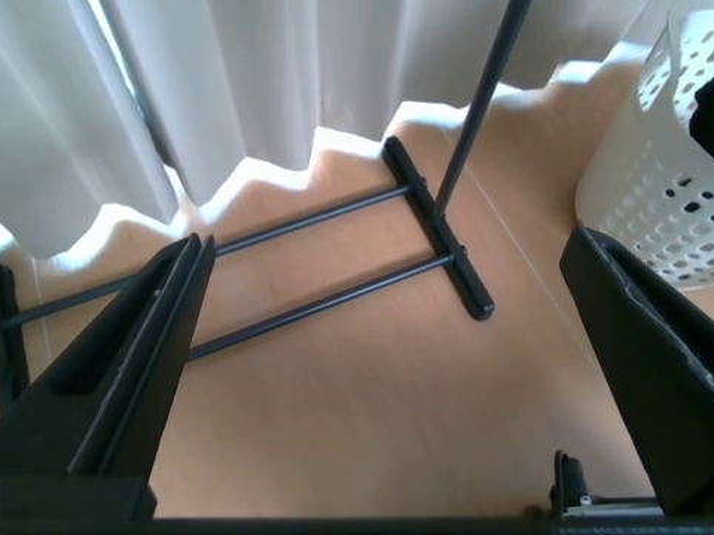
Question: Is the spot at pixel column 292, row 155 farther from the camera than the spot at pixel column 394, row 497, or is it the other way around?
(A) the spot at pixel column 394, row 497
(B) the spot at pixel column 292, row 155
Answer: (B) the spot at pixel column 292, row 155

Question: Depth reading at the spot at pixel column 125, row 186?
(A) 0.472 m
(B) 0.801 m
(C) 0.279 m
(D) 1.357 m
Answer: (B) 0.801 m

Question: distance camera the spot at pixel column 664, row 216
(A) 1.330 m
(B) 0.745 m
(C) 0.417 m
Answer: (B) 0.745 m

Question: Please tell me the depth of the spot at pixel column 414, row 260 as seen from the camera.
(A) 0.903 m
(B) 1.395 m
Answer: (A) 0.903 m

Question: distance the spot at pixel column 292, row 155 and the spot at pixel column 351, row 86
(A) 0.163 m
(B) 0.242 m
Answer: (A) 0.163 m

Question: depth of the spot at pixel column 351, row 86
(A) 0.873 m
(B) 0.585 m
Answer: (A) 0.873 m

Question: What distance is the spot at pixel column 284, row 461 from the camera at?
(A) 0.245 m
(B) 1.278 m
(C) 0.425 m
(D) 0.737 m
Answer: (D) 0.737 m

